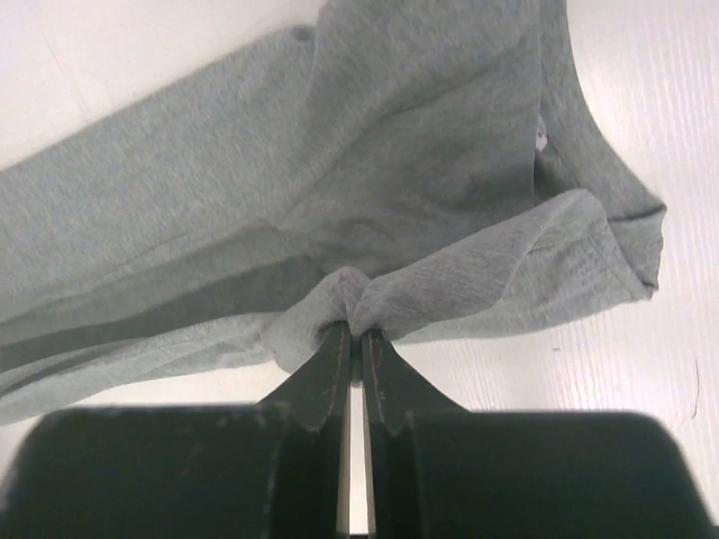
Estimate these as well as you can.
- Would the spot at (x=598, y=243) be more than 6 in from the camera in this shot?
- yes
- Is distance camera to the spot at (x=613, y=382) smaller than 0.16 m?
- no
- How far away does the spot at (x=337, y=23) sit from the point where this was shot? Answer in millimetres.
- Roughly 250 mm.
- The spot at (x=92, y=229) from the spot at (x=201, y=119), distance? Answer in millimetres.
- That's roughly 143 mm.
